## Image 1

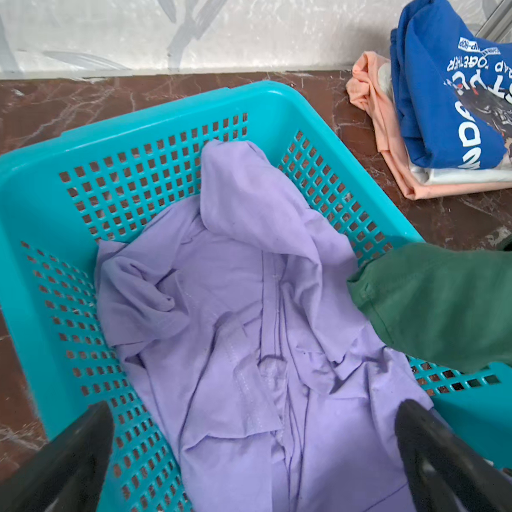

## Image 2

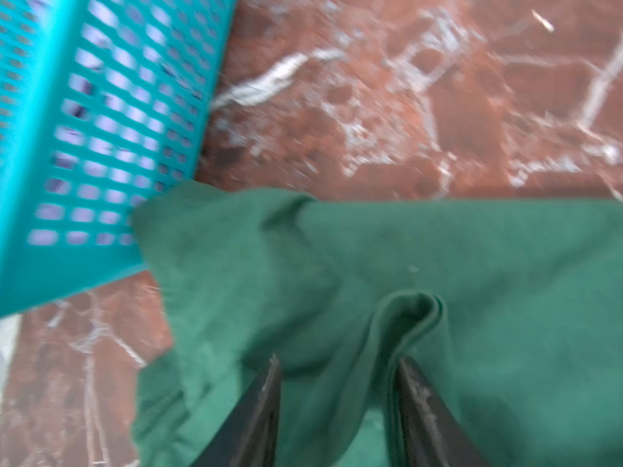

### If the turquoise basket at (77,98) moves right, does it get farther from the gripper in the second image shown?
no

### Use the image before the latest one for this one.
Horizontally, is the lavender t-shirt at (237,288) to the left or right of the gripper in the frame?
left

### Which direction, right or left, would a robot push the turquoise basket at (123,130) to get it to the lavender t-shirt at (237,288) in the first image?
right

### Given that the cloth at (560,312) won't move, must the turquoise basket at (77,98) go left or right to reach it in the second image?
right

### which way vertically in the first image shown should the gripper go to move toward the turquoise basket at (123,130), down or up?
up

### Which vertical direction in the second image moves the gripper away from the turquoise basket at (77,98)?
down

